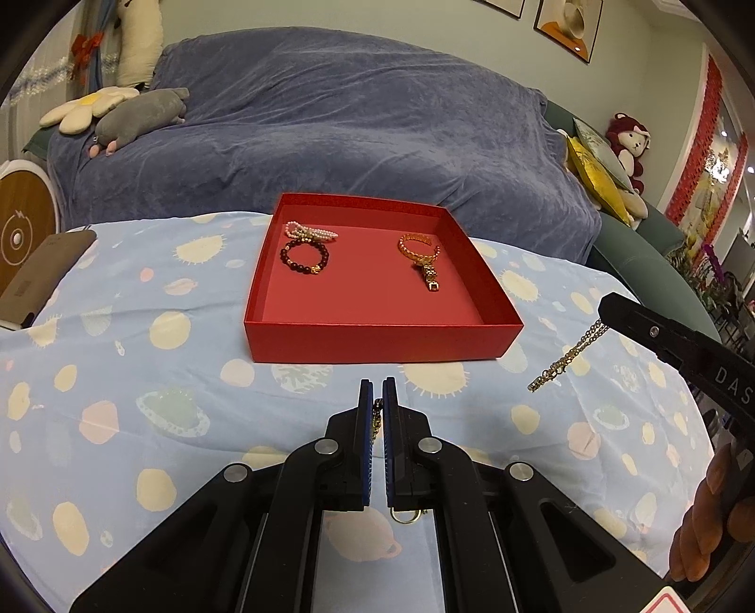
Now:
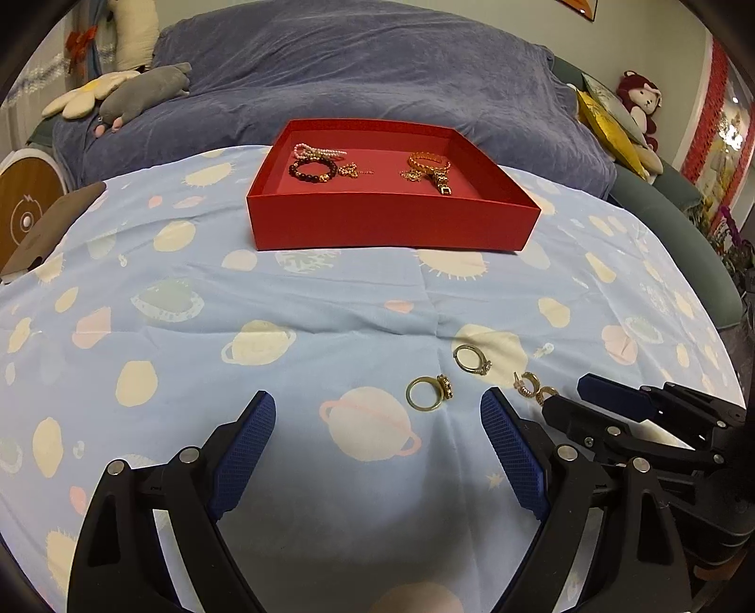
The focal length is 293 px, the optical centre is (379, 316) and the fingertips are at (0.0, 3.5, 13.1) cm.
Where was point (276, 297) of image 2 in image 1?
[275, 422]
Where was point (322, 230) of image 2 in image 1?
[315, 350]
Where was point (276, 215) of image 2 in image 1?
[272, 338]
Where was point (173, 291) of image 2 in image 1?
[178, 403]
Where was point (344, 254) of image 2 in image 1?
[336, 372]
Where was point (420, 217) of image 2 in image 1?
[407, 342]
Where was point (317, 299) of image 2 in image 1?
[312, 425]
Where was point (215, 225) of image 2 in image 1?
[210, 322]
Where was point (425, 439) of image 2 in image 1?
[406, 547]
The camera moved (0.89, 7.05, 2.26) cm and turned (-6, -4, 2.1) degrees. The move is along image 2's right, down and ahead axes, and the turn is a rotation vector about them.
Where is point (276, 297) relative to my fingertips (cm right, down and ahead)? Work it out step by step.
Same point in image 1: (275, 422)
Lens distortion: too large to triangulate
Depth ≈ 18.5 cm
Right of the camera ≈ -6.8 cm
Down from the camera ≈ -1.3 cm
Offset = (right, down, depth) − fingertips = (-6.8, -1.3, 18.5) − (0.0, 3.5, 13.1) = (-6.8, -4.8, 5.4) cm
Would the fingertips close on that exact spot? no
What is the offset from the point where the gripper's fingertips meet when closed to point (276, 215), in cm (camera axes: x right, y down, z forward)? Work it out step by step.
Same point in image 1: (272, 338)
Lens distortion: too large to triangulate
Depth ≈ 19.4 cm
Right of the camera ≈ -7.4 cm
Down from the camera ≈ -7.4 cm
Offset = (right, down, depth) − fingertips = (-7.4, -7.4, 19.4) − (0.0, 3.5, 13.1) = (-7.4, -10.9, 6.3) cm
Would the fingertips close on that exact spot? no
